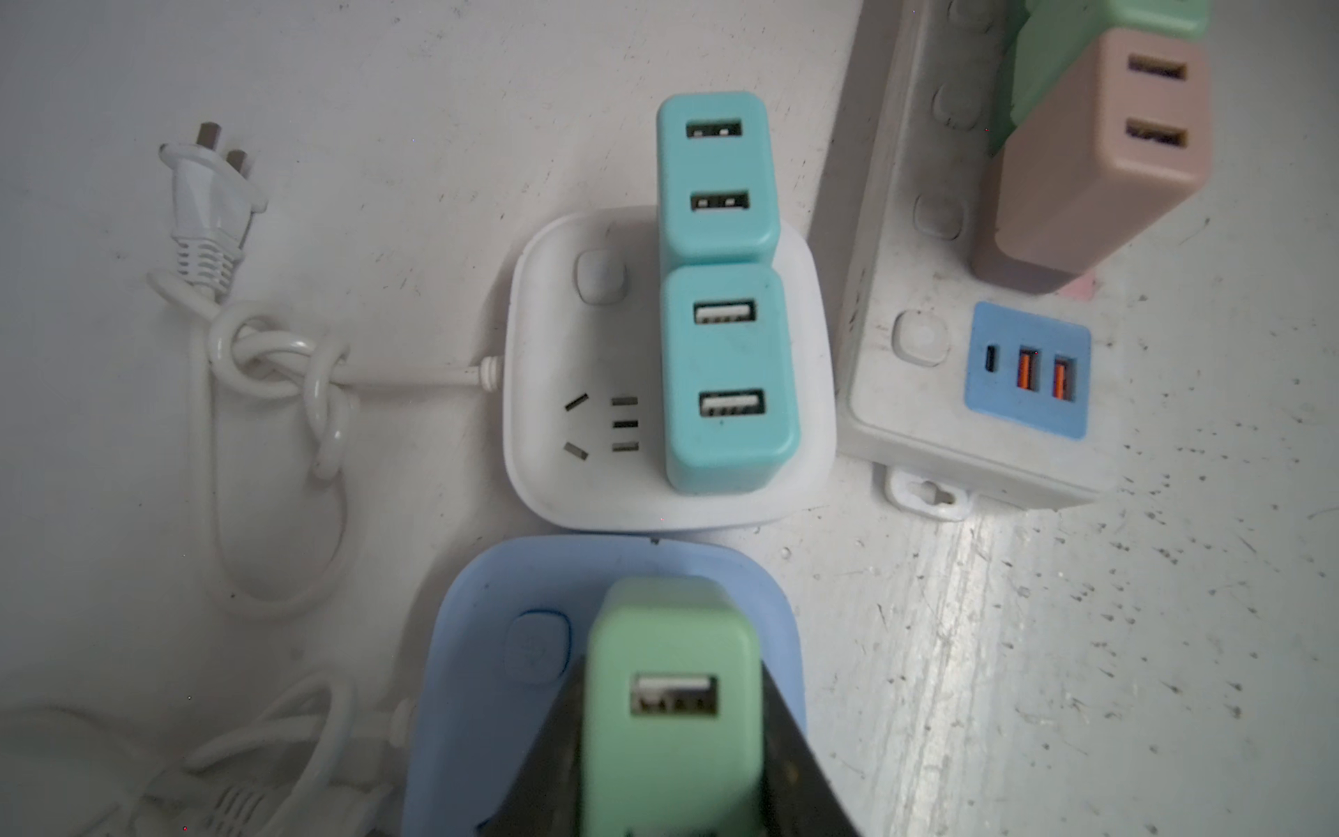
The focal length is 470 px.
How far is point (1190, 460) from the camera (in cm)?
15.9
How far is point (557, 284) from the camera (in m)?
0.148
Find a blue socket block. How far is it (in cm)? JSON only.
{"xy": [1029, 358], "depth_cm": 14.1}
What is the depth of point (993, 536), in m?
0.155
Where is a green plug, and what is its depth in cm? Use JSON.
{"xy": [671, 722], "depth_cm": 6.8}
